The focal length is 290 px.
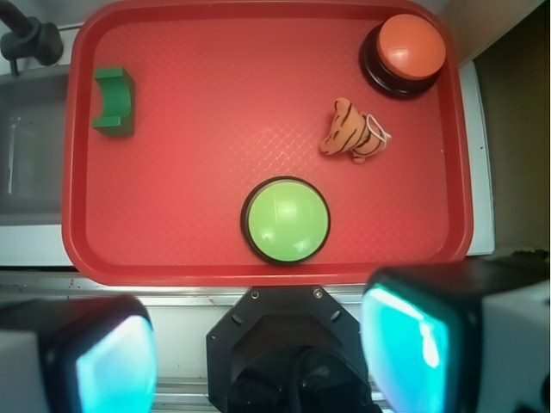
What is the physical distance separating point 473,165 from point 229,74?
281 mm

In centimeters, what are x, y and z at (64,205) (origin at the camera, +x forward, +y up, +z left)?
(27.2, 0.5, 19.6)

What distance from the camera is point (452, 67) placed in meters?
0.289

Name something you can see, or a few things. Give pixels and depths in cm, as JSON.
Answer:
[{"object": "orange-topped button", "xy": [412, 47], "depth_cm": 26.9}, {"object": "small striped orange plush tiger", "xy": [353, 132], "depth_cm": 25.2}, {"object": "red plastic tray", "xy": [86, 249], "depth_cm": 27.8}, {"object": "dark green curved block", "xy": [115, 101], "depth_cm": 28.2}]

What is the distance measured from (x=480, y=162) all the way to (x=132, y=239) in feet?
1.249

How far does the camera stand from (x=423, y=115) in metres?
0.295

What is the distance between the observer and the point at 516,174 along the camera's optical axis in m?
0.267

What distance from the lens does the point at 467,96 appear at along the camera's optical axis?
0.982ft

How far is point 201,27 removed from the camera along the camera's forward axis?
0.972 feet

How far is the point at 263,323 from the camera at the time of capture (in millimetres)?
251

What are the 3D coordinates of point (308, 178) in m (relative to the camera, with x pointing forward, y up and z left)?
(0.289, 0.033, -0.048)

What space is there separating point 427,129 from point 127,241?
0.334m

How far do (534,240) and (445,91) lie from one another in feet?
0.579

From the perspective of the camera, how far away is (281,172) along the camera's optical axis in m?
0.289

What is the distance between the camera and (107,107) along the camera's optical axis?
0.283m
